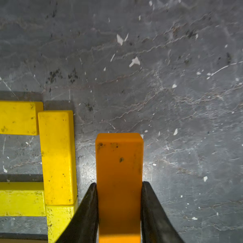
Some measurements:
Between the orange building block at (119, 166) and the point at (48, 92), the object deeper in the scene is the point at (48, 92).
Looking through the camera, the point at (216, 16) is about 0.13 m away.
In the depth comparison of the point at (176, 24) and the point at (242, 161), the closer one is the point at (176, 24).
The distance from the camera to the point at (198, 211) comes out to 0.16 m.
In this image, the depth of the point at (38, 178) is roughly 0.15 m.
The segment joining the orange building block at (119, 166) and the point at (242, 161) has a length of 0.15 m.
